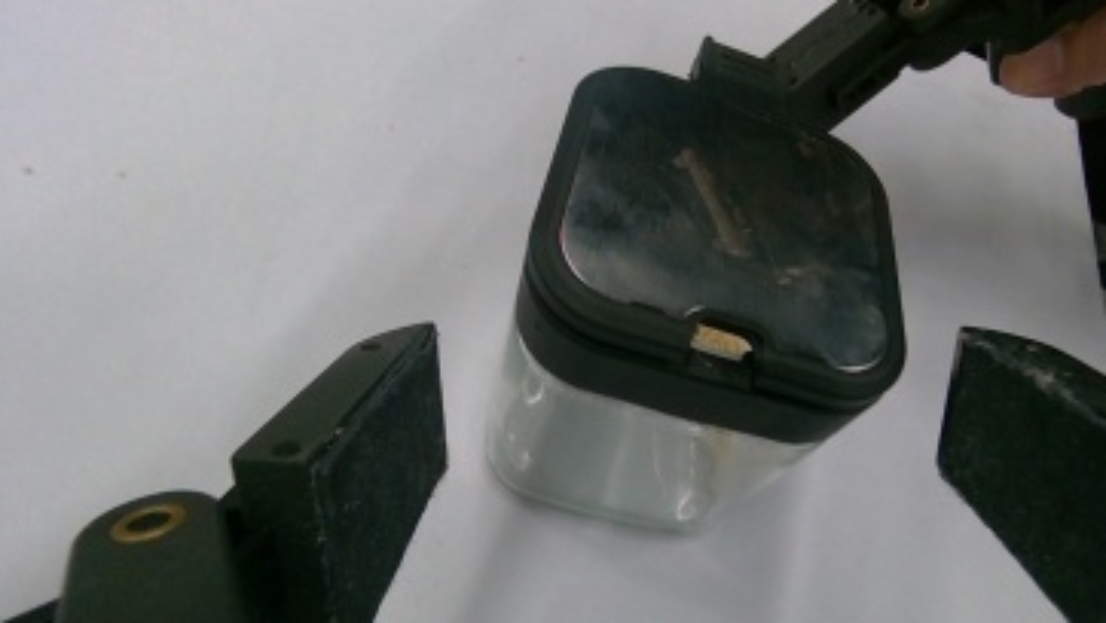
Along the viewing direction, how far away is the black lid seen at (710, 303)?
approximately 4.5 in
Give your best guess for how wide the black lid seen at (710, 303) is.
approximately 2.8 in
